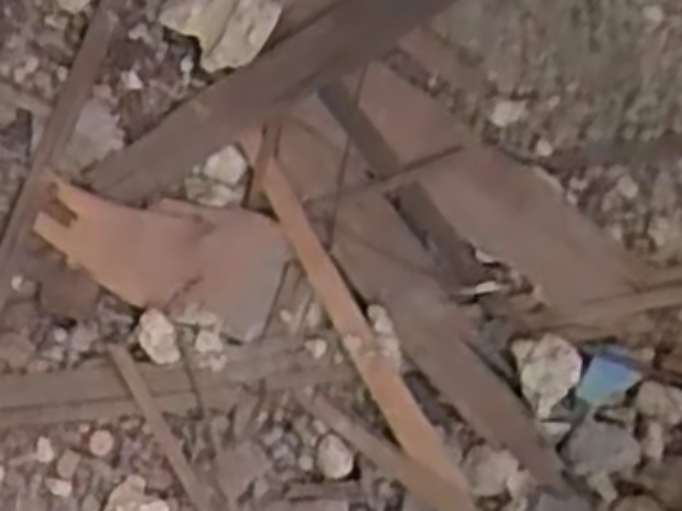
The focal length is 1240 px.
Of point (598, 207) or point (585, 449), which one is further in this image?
point (598, 207)

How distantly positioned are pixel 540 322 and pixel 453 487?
0.102 meters

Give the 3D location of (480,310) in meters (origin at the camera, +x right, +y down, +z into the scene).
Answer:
(0.069, 0.030, 0.680)

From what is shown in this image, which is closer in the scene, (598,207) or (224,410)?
(224,410)

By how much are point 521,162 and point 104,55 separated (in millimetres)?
232

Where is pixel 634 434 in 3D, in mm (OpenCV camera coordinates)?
(138, 89, 647)

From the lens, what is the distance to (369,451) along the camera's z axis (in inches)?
25.21

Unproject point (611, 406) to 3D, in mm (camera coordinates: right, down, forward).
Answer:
(129, 76, 653)

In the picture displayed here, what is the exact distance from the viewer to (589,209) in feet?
2.305

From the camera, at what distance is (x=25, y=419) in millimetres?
601

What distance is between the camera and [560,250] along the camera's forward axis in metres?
0.689

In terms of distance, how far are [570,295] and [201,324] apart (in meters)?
0.188

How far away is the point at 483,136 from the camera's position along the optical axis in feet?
2.331

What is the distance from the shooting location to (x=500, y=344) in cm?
67.0

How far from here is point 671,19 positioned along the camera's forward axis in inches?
29.19

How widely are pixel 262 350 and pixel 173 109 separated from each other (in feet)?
0.474

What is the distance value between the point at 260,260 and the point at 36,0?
0.644ft

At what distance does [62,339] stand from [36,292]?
0.031 meters

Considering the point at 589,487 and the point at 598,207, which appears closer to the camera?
the point at 589,487

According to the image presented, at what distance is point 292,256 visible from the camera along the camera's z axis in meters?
0.667

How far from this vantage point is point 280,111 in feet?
2.283
